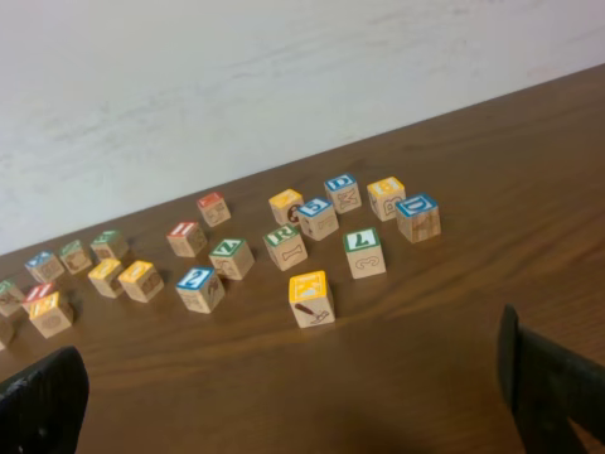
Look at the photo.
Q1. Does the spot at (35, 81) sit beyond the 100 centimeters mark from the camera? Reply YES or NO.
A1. NO

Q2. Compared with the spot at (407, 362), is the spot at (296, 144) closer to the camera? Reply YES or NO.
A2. NO

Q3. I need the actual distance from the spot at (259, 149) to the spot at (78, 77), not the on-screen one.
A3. I get 26 centimeters.

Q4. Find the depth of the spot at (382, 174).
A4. Roughly 52 centimeters.

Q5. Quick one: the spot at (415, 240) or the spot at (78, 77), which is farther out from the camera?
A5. That would be the spot at (78, 77).

